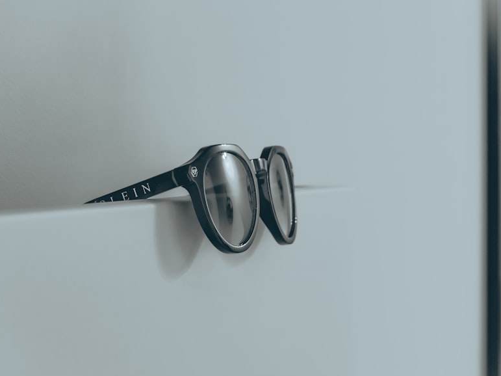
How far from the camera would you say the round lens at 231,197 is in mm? 523 mm.
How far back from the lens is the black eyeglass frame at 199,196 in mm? 505 mm.
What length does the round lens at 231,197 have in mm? 48 mm.
